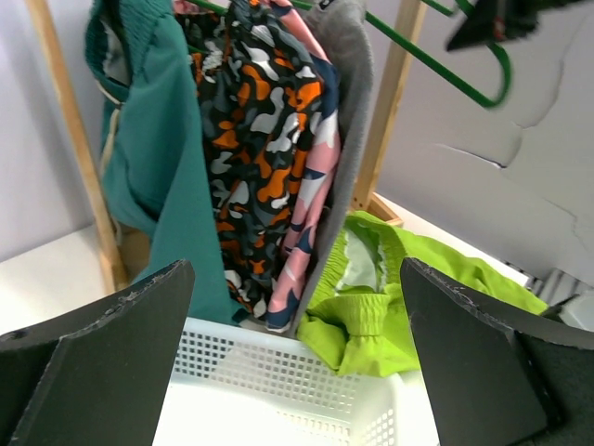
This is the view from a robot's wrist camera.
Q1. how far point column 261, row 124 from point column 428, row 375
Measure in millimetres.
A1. Roughly 356 millimeters.

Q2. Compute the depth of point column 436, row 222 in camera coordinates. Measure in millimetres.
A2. Roughly 915 millimeters.

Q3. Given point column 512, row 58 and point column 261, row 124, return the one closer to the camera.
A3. Point column 261, row 124.

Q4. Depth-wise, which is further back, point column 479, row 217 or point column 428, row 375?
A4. Point column 479, row 217.

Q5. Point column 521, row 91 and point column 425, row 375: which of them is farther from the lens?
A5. Point column 521, row 91.

